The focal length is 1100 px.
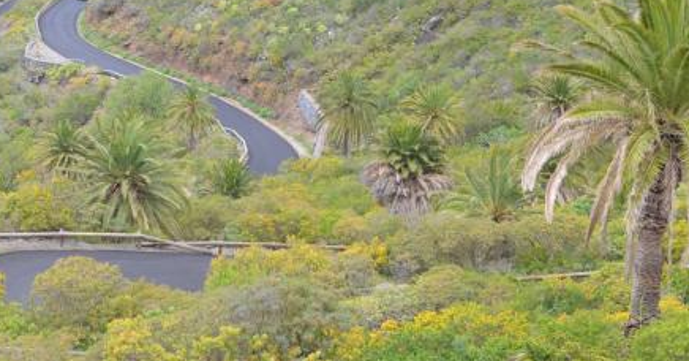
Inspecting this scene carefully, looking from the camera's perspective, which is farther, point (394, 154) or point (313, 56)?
point (313, 56)

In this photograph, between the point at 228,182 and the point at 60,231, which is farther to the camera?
the point at 228,182

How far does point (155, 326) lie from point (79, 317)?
16.8 feet

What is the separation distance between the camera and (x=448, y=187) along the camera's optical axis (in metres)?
34.3

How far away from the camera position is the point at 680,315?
16850mm

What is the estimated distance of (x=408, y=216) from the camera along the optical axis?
3153 centimetres

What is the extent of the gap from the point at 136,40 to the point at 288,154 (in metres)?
21.4

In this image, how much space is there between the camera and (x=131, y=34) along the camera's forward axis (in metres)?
68.5

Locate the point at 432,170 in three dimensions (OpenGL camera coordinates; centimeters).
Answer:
(274, 32, -3483)

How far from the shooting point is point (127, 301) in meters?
21.2

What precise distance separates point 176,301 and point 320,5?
42.9m

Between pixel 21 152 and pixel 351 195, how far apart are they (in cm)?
1916

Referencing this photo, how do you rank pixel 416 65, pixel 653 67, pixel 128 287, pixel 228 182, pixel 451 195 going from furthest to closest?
pixel 416 65 > pixel 228 182 > pixel 451 195 > pixel 128 287 > pixel 653 67

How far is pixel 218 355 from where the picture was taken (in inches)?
603

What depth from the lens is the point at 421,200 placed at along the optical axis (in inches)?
1340

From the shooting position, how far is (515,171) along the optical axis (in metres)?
28.9

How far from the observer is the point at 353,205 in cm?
3525

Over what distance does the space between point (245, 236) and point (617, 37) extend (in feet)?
56.9

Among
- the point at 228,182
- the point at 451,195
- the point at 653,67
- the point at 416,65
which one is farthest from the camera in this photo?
the point at 416,65

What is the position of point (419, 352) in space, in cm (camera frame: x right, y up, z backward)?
(101, -232, -1492)

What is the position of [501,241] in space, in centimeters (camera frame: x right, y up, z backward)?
(370, -144, -2624)

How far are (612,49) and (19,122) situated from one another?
1749 inches

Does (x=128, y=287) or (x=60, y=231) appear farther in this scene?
(x=60, y=231)
